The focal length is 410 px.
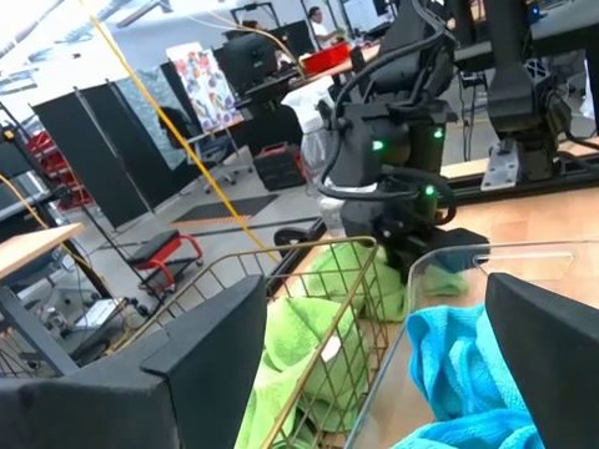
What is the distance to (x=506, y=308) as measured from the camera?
0.092 metres

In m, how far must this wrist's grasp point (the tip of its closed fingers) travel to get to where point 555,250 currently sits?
0.275

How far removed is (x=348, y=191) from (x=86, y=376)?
0.338m

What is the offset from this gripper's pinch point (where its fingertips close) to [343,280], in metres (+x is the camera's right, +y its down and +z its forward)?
(0.032, 0.045, 0.364)

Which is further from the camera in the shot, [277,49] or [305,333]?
[277,49]

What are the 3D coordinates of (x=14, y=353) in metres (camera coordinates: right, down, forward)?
(-1.473, 0.672, 2.227)

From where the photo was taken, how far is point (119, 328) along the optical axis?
102.54 inches

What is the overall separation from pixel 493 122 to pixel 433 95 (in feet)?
0.635

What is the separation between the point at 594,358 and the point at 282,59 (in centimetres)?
468.9

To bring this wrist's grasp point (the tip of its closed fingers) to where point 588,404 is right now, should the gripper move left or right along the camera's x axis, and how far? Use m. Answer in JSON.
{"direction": "right", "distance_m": 0.030}

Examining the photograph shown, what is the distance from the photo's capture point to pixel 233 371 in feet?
0.282

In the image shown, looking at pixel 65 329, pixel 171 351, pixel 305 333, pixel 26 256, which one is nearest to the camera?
pixel 171 351

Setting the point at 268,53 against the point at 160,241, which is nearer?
the point at 160,241

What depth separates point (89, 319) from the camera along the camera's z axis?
266.4cm

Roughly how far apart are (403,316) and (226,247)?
115.71 inches

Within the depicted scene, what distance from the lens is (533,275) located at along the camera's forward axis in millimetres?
334

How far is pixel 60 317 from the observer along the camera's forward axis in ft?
8.935

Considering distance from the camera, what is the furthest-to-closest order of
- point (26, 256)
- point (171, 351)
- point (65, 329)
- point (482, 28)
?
point (65, 329), point (26, 256), point (482, 28), point (171, 351)

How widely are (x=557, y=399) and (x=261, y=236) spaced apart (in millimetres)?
3220

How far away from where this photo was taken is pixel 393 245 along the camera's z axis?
42.9 cm

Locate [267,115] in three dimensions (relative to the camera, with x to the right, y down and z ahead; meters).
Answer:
(-0.322, -1.144, 4.299)

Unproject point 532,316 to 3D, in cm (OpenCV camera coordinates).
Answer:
(4.9, 1.9, 8.0)

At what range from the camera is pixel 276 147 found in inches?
167.03

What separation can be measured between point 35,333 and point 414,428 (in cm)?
188.1

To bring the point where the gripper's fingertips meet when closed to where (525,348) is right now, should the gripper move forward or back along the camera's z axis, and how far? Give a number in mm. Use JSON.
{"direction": "back", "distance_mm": 24}

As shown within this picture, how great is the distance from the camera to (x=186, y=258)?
10.400 ft

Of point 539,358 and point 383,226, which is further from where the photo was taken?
point 383,226
